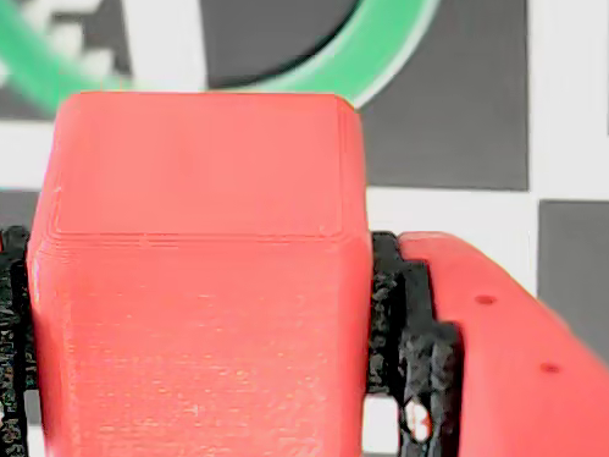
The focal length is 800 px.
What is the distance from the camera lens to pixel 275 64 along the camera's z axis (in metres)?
0.253

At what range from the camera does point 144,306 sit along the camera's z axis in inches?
3.86

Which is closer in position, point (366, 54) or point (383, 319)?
point (383, 319)

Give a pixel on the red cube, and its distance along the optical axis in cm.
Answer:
(195, 324), 9.9 cm

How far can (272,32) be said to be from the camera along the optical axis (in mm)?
250

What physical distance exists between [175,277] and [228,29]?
0.170 meters

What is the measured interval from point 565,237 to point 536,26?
0.225 ft

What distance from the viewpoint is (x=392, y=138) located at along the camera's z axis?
10.10 inches

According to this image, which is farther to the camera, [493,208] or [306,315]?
[493,208]

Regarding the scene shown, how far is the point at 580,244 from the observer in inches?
10.04

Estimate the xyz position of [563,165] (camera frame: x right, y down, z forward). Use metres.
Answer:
(0.082, -0.020, 0.249)

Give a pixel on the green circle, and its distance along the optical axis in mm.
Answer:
(396, 31), 245 mm

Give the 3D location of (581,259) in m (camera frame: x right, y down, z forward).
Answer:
(0.091, 0.010, 0.257)

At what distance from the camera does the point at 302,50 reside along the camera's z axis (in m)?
0.251

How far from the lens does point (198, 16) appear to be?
0.828 ft

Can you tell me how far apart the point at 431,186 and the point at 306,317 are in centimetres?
16.7

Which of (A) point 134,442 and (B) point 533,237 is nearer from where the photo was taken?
(A) point 134,442

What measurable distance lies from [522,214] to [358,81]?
68 mm

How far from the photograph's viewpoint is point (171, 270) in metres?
0.096
